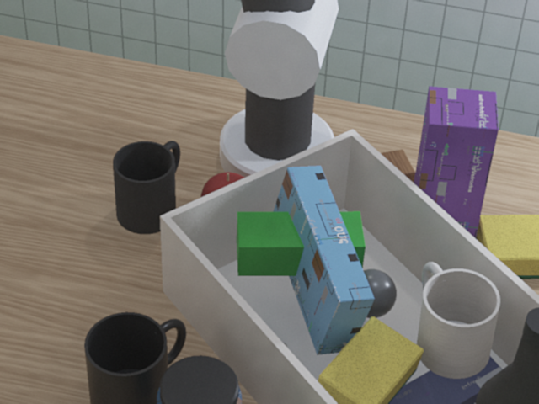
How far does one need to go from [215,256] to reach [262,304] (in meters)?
0.08

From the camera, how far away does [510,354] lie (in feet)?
4.42

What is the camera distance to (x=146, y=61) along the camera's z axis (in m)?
1.96

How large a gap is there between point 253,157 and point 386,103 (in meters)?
0.42

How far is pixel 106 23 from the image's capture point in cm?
192.8

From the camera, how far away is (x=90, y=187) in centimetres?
154.1

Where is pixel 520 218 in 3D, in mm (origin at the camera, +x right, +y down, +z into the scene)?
(293, 19, 1475)

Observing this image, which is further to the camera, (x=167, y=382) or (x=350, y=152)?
(x=350, y=152)

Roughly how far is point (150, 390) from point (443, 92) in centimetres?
46.3

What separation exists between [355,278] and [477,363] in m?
0.16

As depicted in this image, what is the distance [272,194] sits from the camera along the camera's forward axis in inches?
55.98

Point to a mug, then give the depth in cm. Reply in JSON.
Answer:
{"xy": [457, 306], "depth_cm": 132.0}

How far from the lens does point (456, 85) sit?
6.032 ft

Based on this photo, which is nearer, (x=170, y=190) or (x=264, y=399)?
(x=264, y=399)

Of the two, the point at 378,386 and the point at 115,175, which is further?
the point at 115,175

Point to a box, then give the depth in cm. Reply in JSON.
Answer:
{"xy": [324, 262], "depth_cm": 125.4}

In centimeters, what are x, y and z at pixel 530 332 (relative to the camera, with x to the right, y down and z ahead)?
(20.9, 10.5, 100.8)

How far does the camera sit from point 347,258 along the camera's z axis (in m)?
1.26

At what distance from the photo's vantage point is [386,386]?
123.4 cm
